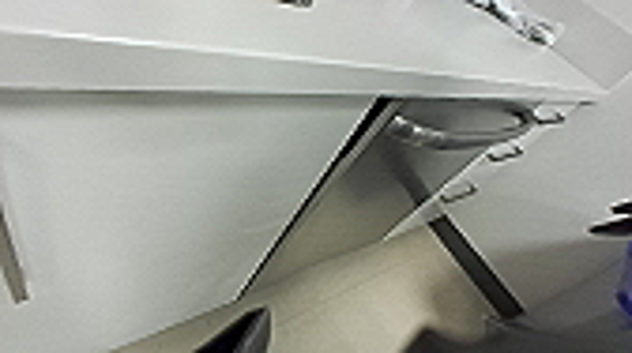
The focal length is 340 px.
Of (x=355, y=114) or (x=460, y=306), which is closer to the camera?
(x=355, y=114)

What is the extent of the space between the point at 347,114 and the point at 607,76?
45.02 inches

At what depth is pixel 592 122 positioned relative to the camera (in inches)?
45.79

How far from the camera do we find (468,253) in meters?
1.570

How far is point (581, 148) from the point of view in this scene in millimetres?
1197

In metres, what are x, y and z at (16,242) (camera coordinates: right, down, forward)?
(-0.311, 0.068, 0.355)

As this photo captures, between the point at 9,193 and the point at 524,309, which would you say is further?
the point at 524,309

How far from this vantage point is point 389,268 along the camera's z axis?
141.6 centimetres

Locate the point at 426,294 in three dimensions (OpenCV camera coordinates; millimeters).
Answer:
(458, 488, 1407)

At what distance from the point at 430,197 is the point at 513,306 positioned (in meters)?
0.725

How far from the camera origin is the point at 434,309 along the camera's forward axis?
54.11 inches

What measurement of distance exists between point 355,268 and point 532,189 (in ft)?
2.487

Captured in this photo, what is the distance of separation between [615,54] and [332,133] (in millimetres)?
1166

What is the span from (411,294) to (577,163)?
2.535 ft

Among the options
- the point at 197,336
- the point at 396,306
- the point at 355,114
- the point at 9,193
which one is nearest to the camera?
the point at 9,193

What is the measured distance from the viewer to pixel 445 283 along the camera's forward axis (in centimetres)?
149.9

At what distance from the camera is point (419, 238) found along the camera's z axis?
5.327ft

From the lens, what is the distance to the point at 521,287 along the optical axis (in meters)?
1.424

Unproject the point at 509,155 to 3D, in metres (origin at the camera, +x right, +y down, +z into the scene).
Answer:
(0.666, -0.072, 1.174)

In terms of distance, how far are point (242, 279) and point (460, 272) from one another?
3.804 feet

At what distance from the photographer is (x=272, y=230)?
0.704m

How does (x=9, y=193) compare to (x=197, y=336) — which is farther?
(x=197, y=336)

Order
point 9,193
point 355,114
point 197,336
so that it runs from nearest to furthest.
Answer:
point 9,193 → point 355,114 → point 197,336
